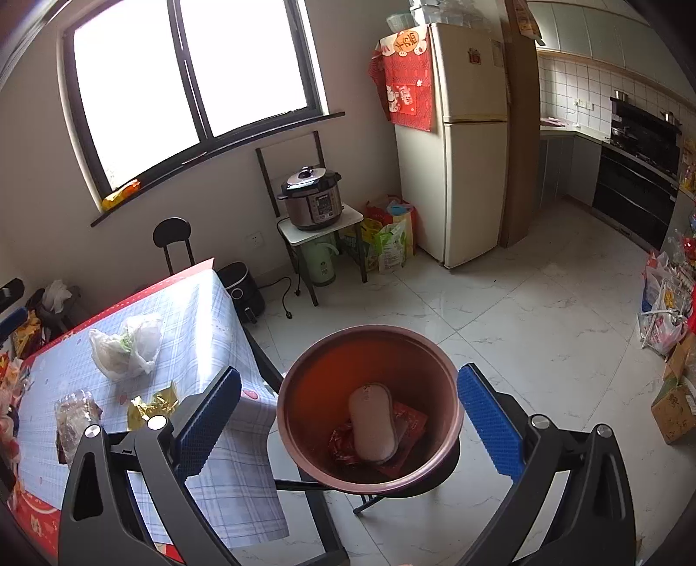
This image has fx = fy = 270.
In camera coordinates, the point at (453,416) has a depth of 30 centimetres.
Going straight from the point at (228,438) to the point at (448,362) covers 32 centimetres.
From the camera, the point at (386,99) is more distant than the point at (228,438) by 97 centimetres.
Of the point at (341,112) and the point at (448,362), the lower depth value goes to the point at (448,362).
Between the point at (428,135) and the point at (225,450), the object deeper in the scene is the point at (428,135).
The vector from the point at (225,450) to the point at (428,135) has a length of 141 centimetres.
